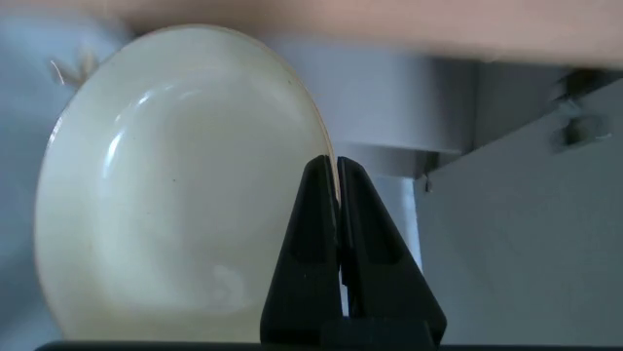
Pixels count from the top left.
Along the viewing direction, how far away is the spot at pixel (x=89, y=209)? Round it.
0.17 metres
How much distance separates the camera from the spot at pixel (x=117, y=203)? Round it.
0.18 metres
